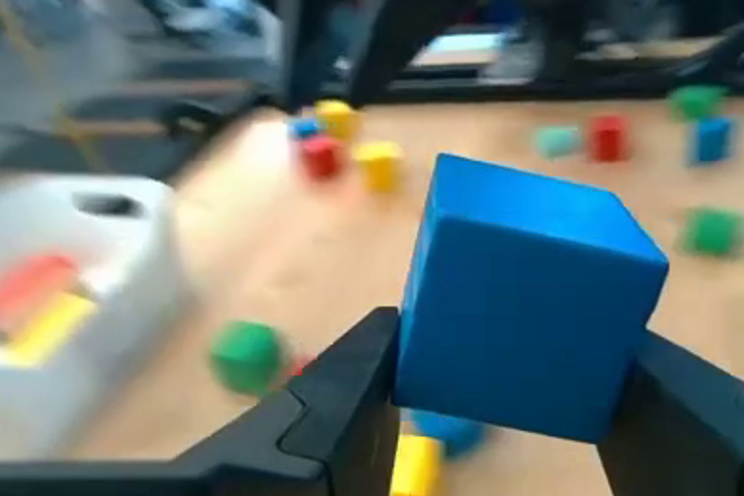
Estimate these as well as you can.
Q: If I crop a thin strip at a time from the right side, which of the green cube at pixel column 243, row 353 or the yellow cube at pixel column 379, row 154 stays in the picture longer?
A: The green cube
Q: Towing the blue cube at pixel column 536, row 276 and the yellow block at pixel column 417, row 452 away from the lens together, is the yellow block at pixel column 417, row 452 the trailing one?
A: No
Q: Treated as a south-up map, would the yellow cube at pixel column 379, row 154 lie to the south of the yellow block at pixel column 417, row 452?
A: Yes
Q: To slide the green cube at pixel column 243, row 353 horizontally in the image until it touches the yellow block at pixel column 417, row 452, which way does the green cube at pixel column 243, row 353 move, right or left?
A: Right
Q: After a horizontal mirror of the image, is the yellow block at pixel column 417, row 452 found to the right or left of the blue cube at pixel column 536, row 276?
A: Right
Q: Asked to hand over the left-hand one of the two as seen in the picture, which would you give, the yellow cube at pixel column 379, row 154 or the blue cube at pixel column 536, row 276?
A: The yellow cube
